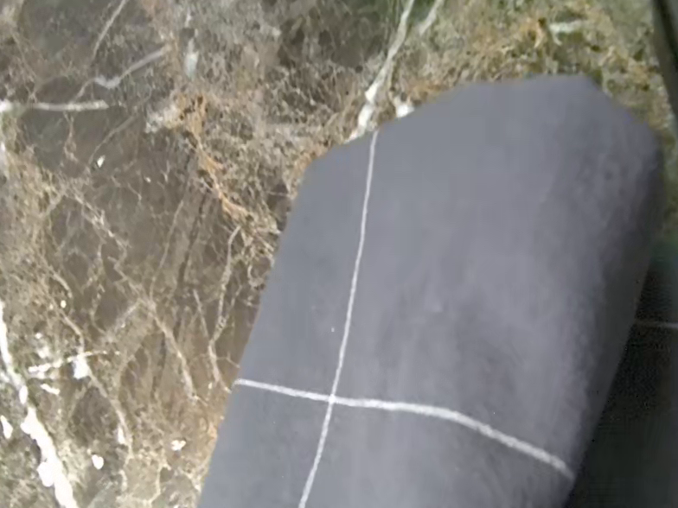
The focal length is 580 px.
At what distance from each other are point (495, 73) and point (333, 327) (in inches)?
4.06

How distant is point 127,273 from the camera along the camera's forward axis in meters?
0.228

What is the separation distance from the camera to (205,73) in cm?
25.4

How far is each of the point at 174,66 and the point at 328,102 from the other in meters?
0.078

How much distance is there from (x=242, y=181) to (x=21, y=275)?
102 mm

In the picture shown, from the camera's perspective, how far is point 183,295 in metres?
0.213

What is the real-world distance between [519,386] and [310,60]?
16.7 cm

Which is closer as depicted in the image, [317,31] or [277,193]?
[277,193]

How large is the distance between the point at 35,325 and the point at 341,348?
15.1 centimetres

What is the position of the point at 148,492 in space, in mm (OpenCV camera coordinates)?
(-62, 74, 186)

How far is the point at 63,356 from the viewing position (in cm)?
22.4

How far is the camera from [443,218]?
0.125 meters

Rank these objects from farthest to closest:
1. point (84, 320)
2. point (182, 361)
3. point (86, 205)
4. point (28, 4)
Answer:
point (28, 4)
point (86, 205)
point (84, 320)
point (182, 361)

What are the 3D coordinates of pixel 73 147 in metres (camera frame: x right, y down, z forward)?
(-0.111, -0.039, 0.267)

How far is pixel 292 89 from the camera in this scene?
0.762ft

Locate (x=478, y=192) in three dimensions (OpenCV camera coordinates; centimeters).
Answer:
(2.9, -1.1, 12.0)

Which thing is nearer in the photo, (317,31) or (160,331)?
(160,331)

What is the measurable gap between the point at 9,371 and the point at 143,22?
0.150 meters

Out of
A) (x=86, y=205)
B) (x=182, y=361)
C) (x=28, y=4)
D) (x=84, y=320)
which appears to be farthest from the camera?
(x=28, y=4)

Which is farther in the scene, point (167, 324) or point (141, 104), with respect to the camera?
point (141, 104)

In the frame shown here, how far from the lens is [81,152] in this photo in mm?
264

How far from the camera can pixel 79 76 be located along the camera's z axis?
284mm

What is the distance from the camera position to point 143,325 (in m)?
0.215
